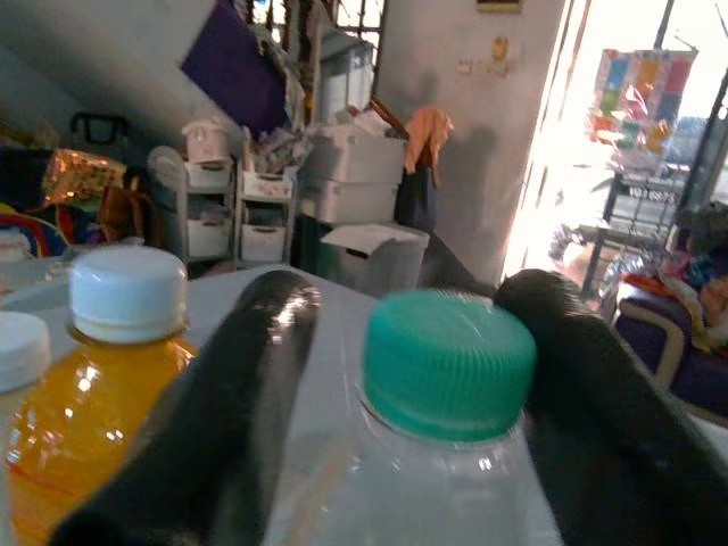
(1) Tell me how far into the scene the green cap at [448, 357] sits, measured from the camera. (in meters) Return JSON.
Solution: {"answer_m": 0.076}
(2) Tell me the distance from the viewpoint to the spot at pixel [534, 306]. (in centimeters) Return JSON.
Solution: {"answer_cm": 8.4}
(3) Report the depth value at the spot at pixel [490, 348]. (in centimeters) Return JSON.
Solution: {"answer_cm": 7.5}
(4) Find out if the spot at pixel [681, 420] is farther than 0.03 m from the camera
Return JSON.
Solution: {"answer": true}
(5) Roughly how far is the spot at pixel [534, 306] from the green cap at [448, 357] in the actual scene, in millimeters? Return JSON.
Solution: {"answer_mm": 21}
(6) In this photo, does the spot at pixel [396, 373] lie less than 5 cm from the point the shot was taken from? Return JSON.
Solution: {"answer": false}
